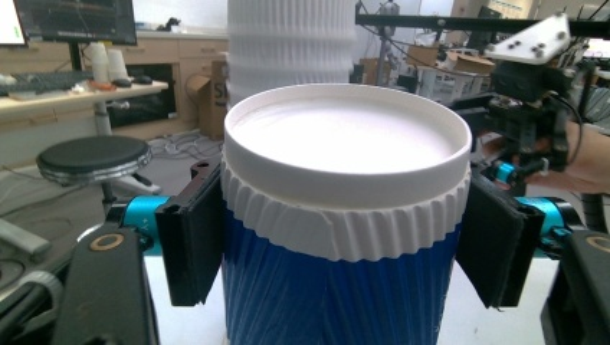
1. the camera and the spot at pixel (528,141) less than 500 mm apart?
yes
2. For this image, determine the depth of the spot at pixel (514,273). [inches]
3.0 in
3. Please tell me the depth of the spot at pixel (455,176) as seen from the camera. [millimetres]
70 mm
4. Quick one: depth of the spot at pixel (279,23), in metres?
0.159 m
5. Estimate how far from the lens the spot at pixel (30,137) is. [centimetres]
143.9 cm
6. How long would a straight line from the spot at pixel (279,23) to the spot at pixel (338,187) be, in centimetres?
12.6 cm
